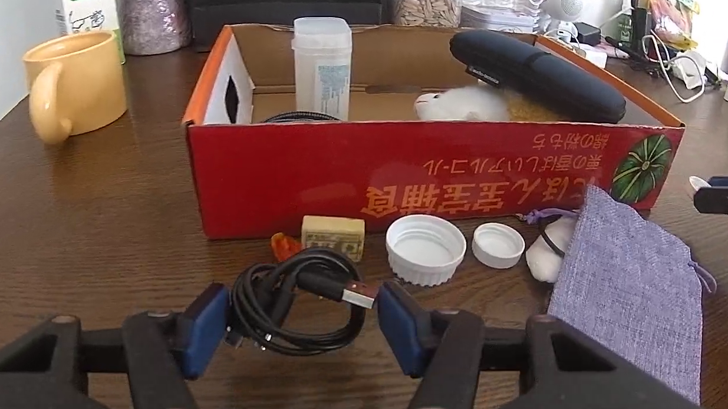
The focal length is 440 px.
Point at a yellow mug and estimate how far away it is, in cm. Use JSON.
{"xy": [73, 73], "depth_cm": 33.4}
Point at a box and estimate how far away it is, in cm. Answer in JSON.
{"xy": [378, 167], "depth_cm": 22.0}
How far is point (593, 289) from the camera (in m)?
0.186
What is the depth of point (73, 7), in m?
0.465
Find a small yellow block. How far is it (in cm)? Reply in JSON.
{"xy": [339, 233], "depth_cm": 21.8}
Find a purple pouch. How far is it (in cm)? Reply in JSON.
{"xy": [631, 284], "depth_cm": 18.0}
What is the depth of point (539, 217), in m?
0.231
